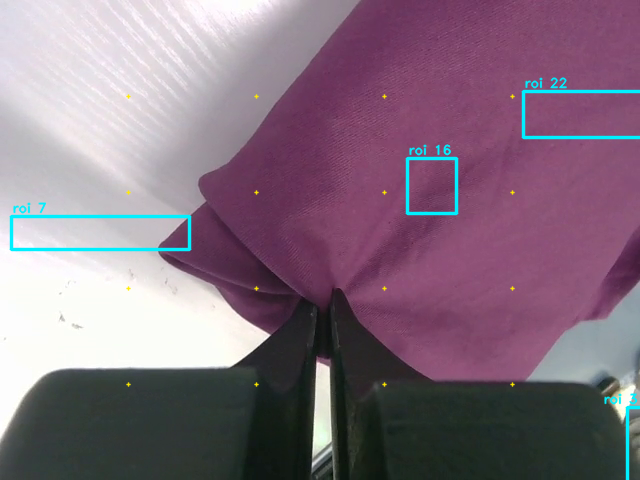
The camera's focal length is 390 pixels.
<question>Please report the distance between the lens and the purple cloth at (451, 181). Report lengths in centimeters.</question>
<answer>17.1 centimetres</answer>
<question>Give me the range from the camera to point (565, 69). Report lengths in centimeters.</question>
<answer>16.7 centimetres</answer>
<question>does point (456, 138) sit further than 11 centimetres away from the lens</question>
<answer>yep</answer>
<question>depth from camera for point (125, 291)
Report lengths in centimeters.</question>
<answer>17.5 centimetres</answer>
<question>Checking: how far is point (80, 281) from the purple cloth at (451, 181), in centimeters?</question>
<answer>16.5 centimetres</answer>
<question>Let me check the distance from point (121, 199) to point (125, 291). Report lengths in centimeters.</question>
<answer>4.5 centimetres</answer>
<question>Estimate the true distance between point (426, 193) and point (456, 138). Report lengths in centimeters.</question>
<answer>2.5 centimetres</answer>
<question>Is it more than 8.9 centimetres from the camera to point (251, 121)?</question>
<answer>yep</answer>
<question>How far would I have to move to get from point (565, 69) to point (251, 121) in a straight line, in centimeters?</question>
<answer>13.7 centimetres</answer>
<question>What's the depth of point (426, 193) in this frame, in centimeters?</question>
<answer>16.8 centimetres</answer>
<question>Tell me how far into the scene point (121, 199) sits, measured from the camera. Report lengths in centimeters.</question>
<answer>15.4 centimetres</answer>
